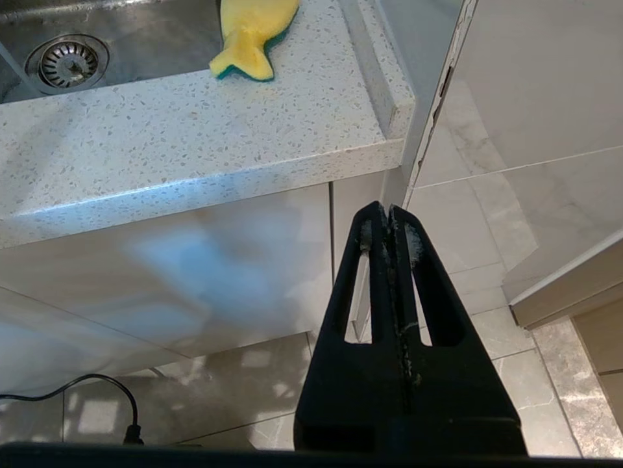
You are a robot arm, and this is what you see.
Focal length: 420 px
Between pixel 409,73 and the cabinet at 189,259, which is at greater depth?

The cabinet at 189,259.

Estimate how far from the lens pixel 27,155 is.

12.3 in.

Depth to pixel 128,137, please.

12.3 in.

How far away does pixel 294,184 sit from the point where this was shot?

12.5 in.

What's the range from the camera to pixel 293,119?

12.1 in.

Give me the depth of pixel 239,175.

11.8 in.

